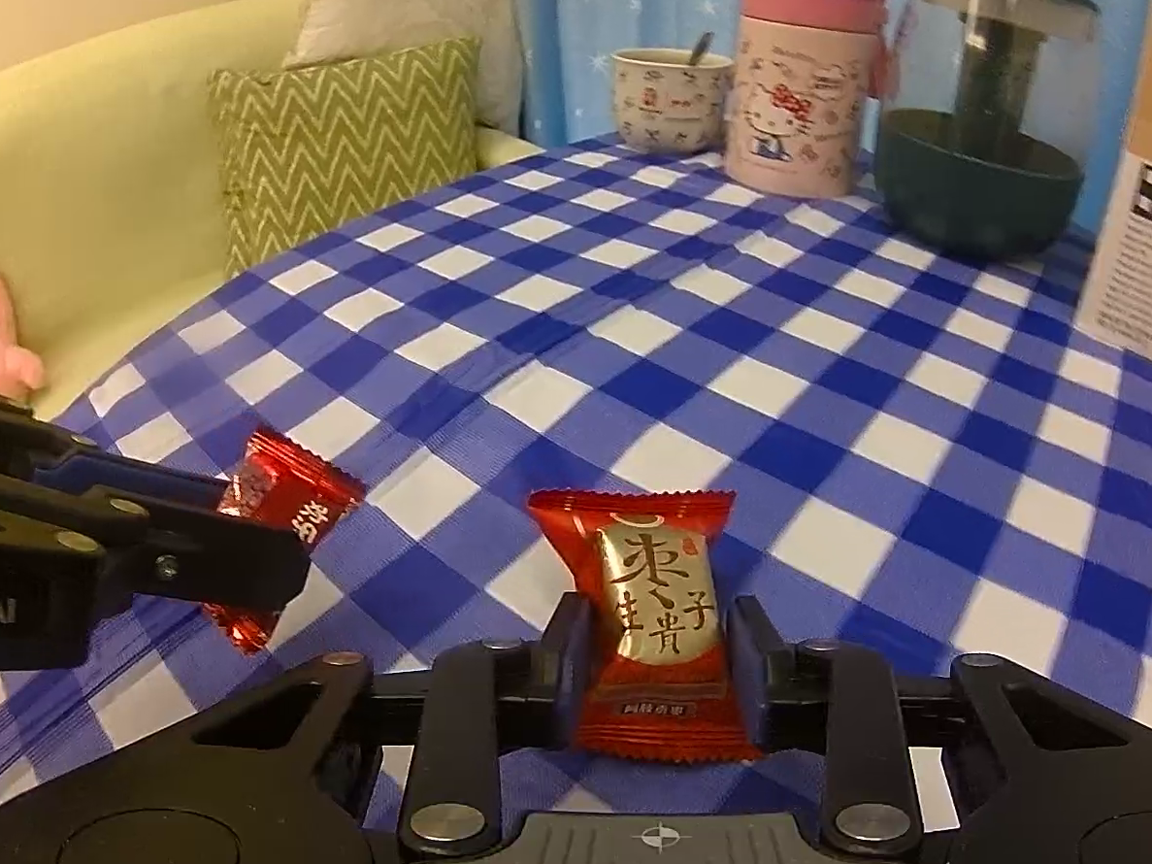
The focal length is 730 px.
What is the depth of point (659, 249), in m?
0.347
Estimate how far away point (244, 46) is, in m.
0.878
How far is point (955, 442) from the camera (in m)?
0.236
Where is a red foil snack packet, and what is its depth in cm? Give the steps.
Location: (637, 553)
Edges: (630, 495), (655, 759)
Size in pixels = sqrt((655 - 630)**2 + (759 - 495)**2) = 265 px
True size ~ 5.1 cm
Depth = focal length * true size / size in pixels = 730 * 5.1 / 265 = 14.0 cm
